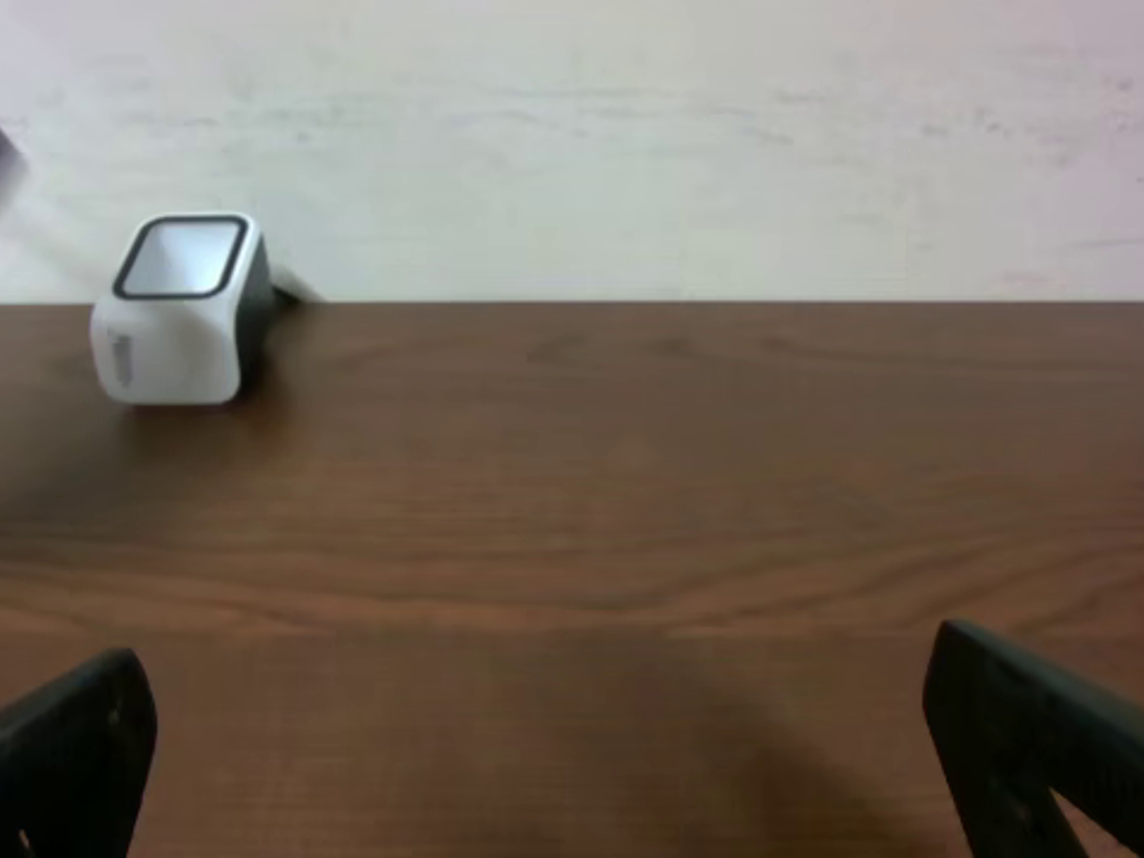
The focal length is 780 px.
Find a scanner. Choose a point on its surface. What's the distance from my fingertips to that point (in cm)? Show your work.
Where the fingertips would meet: pixel (518, 709), depth ≈ 9.5 cm
Scanner: pixel (187, 313), depth ≈ 44.7 cm
Ahead = object depth - fingertip depth = 44.7 - 9.5 = 35.2 cm
Right of the fingertips ≈ -19.3 cm
Down from the fingertips ≈ -10.0 cm
Total distance = sqrt(ahead^2 + right^2 + down^2) = sqrt(35.2^2 + (-19.3)^2 + (-10.0)^2) = 41.4 cm
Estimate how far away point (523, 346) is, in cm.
54.2
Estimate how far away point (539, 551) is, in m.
0.362
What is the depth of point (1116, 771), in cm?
6.7
